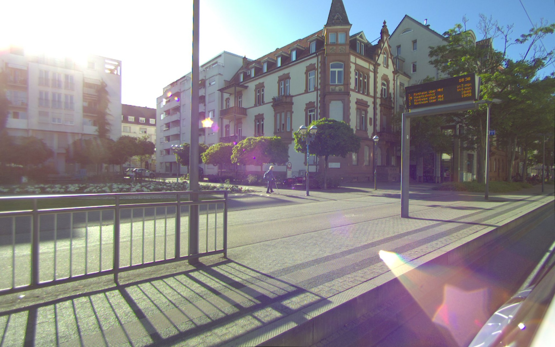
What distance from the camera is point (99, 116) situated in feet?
147

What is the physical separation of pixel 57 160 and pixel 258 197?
43248 millimetres

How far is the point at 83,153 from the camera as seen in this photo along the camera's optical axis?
37.7m

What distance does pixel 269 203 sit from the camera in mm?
12476

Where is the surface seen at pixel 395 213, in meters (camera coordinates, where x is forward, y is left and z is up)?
(8.42, -3.58, -1.22)

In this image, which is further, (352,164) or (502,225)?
(352,164)

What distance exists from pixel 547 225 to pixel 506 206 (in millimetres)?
1685

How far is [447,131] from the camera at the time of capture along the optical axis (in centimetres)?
3140

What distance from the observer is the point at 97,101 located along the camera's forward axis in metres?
46.4

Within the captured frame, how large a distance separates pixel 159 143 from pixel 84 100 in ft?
70.8

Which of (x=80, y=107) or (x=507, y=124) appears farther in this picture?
(x=80, y=107)

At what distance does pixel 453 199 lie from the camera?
12.6 metres

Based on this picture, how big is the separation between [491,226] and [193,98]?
6459 mm

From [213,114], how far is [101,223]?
42282 mm

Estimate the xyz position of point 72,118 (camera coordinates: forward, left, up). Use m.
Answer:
(42.32, 29.76, 7.33)

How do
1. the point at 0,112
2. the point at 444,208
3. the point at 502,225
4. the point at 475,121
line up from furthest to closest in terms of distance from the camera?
the point at 0,112 > the point at 475,121 > the point at 444,208 > the point at 502,225

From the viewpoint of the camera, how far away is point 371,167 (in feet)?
108

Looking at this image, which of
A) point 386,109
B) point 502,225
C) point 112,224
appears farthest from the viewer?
point 386,109

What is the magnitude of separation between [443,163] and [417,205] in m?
30.8

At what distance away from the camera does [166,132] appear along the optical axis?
206 ft

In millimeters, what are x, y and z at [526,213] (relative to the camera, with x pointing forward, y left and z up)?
(8224, -7242, -1198)

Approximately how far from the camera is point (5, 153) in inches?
935

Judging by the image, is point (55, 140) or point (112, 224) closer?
point (112, 224)
